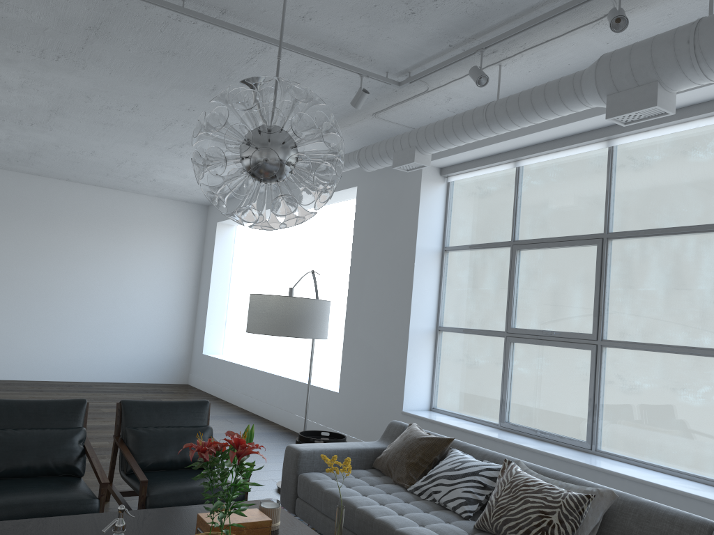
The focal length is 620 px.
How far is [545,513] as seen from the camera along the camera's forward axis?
276 centimetres

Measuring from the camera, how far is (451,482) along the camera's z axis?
11.2 feet

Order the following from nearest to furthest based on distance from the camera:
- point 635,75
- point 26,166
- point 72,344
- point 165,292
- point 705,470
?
point 635,75, point 26,166, point 72,344, point 165,292, point 705,470

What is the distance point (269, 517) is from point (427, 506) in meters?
1.00

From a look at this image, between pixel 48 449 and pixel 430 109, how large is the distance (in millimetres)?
3811

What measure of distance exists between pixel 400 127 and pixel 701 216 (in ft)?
51.8

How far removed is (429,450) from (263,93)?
2512mm

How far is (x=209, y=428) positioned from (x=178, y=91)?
9.53 feet

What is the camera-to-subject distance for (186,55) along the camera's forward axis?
4.59 meters

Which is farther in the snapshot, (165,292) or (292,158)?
(165,292)

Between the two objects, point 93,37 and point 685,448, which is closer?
point 93,37

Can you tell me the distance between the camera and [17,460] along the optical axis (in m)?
3.63

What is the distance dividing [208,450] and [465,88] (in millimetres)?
3517

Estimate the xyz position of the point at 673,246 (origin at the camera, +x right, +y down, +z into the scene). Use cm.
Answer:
(890, -60, 1741)

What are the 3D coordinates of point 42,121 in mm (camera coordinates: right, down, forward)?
(-3413, -1584, 6704)

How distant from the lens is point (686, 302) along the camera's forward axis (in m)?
17.5

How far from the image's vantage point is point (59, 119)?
6.57 metres

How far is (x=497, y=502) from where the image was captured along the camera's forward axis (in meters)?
2.98

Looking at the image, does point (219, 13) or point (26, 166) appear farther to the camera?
point (26, 166)

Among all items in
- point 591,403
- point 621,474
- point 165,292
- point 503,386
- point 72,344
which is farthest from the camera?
point 165,292

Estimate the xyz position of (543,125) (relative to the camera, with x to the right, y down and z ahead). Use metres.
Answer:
(1.41, -1.08, 4.67)

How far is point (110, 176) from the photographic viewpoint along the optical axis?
9.37 m

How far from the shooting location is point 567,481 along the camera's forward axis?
3157 millimetres
